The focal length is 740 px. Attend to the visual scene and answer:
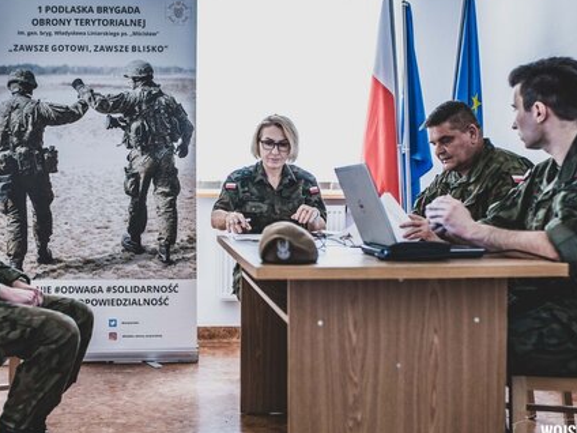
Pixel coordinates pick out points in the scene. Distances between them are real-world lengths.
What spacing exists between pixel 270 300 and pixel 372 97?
239cm

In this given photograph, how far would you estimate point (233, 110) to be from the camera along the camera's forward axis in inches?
176

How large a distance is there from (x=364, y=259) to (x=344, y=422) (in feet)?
1.28

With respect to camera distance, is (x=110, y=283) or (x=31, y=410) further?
(x=110, y=283)

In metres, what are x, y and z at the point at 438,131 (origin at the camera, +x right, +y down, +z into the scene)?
(0.60, -0.34, 3.06)

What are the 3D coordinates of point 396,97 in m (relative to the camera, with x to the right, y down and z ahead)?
(0.61, -0.68, 4.32)

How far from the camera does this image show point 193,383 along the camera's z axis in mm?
3528

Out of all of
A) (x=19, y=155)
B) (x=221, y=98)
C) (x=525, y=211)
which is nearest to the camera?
(x=525, y=211)

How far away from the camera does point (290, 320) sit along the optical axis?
5.71 ft

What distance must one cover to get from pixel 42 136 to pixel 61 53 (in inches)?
17.3

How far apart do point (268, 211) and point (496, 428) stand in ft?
6.48

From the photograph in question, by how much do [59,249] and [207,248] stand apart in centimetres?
100

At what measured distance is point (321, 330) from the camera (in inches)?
69.3

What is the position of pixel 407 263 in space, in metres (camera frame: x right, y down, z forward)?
(0.27, 0.11, 1.73)

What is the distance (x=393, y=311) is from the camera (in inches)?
70.1

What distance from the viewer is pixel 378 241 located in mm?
1969

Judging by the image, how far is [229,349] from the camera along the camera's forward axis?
14.3ft

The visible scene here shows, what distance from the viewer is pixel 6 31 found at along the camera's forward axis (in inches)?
147

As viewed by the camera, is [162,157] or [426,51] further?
[426,51]

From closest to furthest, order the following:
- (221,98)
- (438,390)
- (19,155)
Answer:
(438,390) < (19,155) < (221,98)

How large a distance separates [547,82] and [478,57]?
2.14 meters

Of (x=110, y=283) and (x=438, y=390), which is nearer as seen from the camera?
(x=438, y=390)

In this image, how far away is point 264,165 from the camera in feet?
12.1
